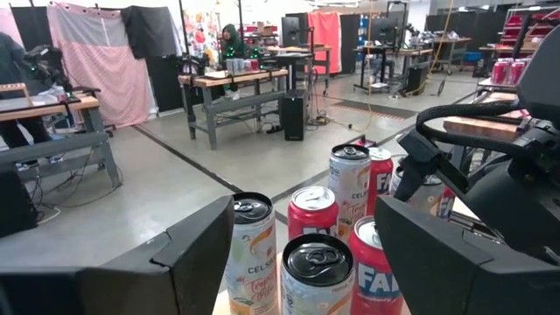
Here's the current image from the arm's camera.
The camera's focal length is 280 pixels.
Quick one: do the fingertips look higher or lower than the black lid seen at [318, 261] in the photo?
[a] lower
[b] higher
[b] higher
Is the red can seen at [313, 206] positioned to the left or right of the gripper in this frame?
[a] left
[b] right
[b] right
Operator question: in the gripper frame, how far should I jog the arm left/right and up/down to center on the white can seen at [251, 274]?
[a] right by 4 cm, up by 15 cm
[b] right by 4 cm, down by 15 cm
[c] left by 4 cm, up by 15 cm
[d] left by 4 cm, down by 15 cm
[d] left by 4 cm, down by 15 cm
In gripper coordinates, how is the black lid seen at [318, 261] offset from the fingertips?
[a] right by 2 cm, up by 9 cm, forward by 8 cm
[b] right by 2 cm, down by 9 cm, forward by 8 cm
[b] right by 2 cm, down by 9 cm, forward by 8 cm
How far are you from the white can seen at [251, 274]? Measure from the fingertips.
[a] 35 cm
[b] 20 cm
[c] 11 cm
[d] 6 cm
[b] 20 cm
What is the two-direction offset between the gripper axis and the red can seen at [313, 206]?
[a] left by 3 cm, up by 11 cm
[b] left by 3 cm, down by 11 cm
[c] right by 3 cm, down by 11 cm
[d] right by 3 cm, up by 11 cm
[c] right by 3 cm, down by 11 cm
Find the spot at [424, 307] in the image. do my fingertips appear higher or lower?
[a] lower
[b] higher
[b] higher
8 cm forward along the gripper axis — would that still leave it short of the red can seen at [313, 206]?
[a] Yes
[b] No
[a] Yes
